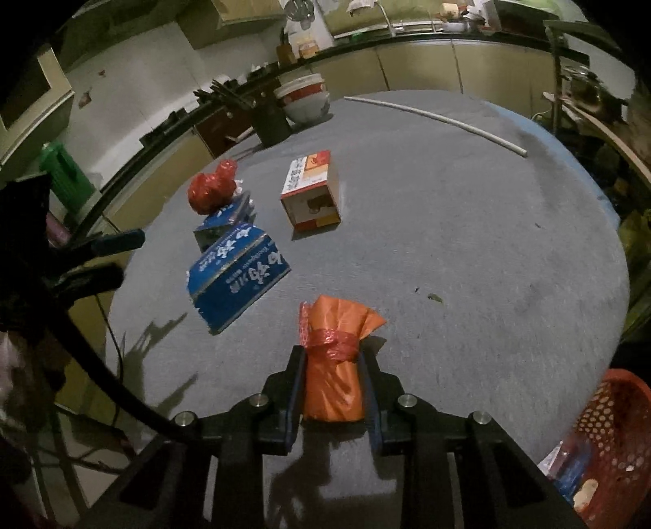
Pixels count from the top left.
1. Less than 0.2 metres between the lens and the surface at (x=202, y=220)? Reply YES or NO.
NO
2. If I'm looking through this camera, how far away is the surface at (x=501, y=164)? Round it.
roughly 0.21 metres
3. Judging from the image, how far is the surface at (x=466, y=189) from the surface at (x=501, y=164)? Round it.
roughly 0.08 metres
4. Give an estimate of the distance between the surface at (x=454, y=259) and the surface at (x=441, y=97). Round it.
roughly 0.46 metres
